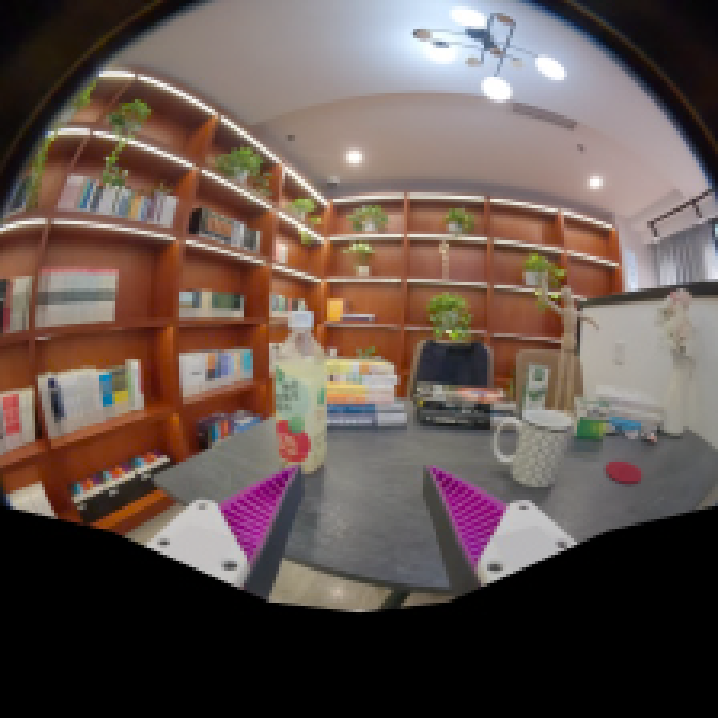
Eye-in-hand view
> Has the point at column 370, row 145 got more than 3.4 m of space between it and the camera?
nope
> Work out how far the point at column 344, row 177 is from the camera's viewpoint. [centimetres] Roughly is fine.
241
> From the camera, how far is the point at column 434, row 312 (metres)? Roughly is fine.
2.43
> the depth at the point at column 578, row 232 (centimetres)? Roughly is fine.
203
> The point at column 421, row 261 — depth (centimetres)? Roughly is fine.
260
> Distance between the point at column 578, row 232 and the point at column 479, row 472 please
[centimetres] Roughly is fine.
310
